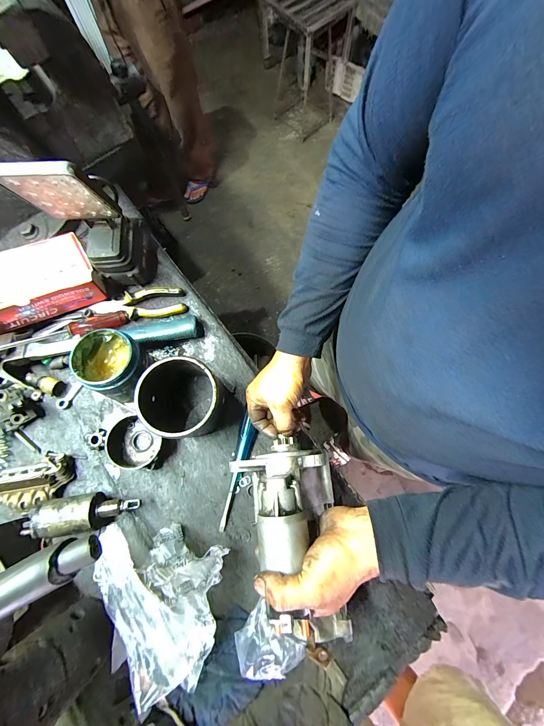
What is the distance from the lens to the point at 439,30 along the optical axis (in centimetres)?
17.3

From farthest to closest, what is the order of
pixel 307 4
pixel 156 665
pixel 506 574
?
pixel 307 4, pixel 156 665, pixel 506 574

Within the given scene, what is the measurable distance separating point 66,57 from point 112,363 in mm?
443

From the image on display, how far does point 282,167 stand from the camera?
5.203 ft

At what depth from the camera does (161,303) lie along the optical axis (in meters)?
0.527

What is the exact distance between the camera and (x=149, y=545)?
16.62 inches

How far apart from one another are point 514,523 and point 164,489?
1.428ft

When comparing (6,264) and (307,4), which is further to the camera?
(307,4)

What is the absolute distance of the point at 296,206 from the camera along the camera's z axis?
5.098ft

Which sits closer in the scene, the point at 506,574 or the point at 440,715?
the point at 506,574

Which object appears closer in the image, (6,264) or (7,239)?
(6,264)

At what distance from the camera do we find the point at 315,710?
0.376 metres

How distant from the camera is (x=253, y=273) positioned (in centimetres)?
145.5

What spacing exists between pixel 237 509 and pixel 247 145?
1.880 metres

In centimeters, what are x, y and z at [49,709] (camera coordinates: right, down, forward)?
(-22.5, 35.0, 28.3)

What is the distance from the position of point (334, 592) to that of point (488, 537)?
0.465ft

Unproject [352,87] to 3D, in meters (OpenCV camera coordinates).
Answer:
(0.444, -1.511, 1.538)

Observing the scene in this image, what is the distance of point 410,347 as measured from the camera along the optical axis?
223 millimetres

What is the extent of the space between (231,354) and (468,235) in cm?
38.8

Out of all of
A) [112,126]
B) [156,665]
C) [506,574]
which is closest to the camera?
[506,574]

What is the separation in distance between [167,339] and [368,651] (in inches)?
21.56

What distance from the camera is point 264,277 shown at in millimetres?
1442

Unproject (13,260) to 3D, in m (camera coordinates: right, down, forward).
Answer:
(-0.415, -0.165, 0.450)
